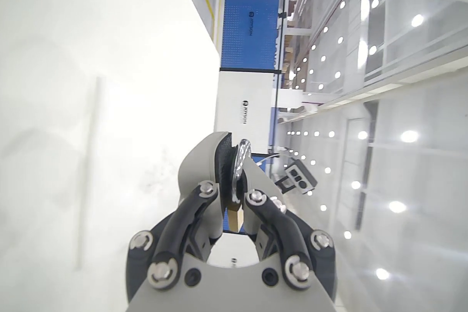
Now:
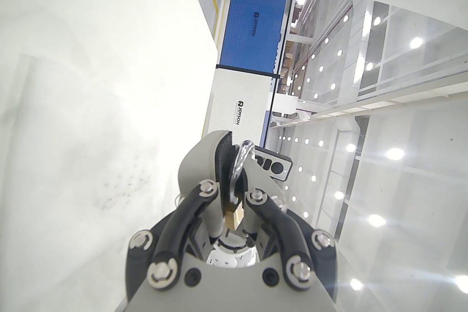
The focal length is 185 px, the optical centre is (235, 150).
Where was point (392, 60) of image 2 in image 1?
[395, 41]
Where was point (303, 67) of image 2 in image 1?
[305, 60]
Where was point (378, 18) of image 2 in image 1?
[375, 0]
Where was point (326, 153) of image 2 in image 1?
[337, 143]
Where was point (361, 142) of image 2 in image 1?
[372, 129]
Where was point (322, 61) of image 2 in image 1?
[323, 51]
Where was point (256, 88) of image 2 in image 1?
[259, 86]
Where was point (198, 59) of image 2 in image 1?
[202, 65]
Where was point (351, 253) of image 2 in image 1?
[374, 242]
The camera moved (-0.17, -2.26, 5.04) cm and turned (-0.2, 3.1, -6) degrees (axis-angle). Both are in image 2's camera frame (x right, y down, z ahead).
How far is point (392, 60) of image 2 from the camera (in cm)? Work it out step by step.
In image 1: (395, 41)
Lens distortion: too large to triangulate
Estimated depth ≈ 622.9 cm
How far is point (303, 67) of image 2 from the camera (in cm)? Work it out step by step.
In image 1: (305, 60)
Lens distortion: small
Without the rotation = (305, 60) rotated by (0.2, -3.1, 6) degrees = (303, 68)
Disparity in y = 68 - 67 = 1 px, too small to triangulate
Estimated depth ≈ 936.1 cm
